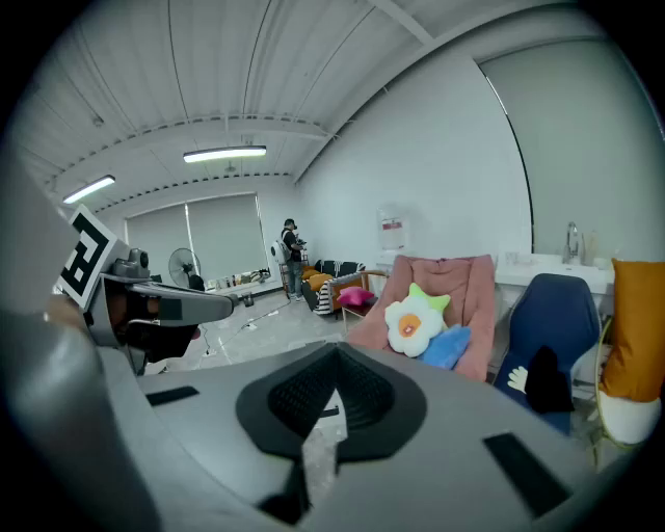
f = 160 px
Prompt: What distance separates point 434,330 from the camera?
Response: 0.588 metres

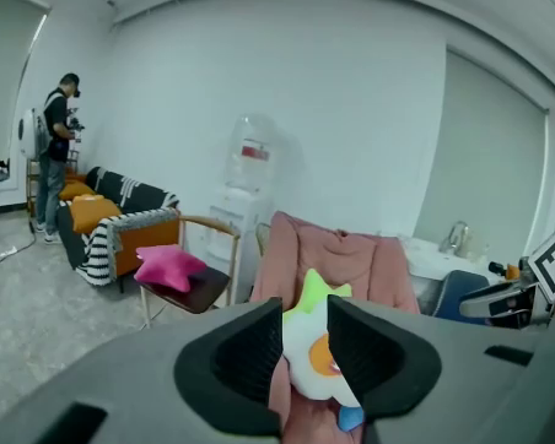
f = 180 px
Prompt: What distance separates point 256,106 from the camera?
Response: 1.184 metres

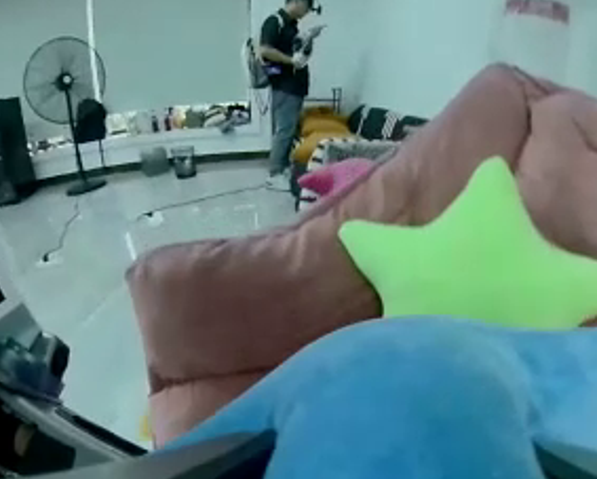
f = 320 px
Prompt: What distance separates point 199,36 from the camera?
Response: 3.247 metres

